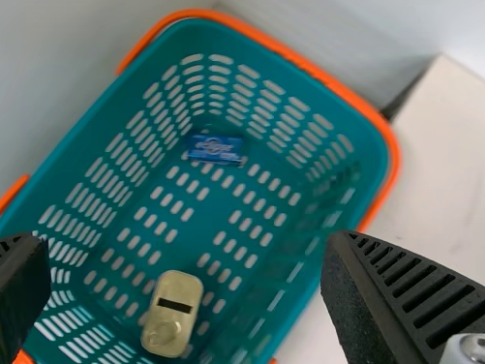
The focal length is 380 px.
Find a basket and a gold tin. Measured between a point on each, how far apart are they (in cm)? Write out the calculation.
Basket: at (110, 117), depth ≈ 36.9 cm
Gold tin: at (172, 315), depth ≈ 45.6 cm
Offset in the image plane ≈ 22.4 cm
Depth offset = 45.6 - 36.9 = 8.7 cm
Total distance = √(offset in the image plane² + depth offset²) = √(22.4² + 8.7²) = 24.0 cm
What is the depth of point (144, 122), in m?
0.425
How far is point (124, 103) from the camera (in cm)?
37.2
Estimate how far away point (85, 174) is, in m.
0.391
